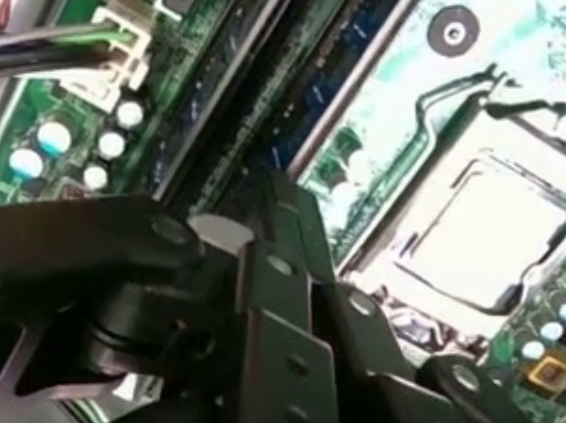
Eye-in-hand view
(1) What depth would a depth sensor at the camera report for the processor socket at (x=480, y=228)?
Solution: 18.9 centimetres.
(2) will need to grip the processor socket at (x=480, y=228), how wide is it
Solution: 5.4 centimetres.
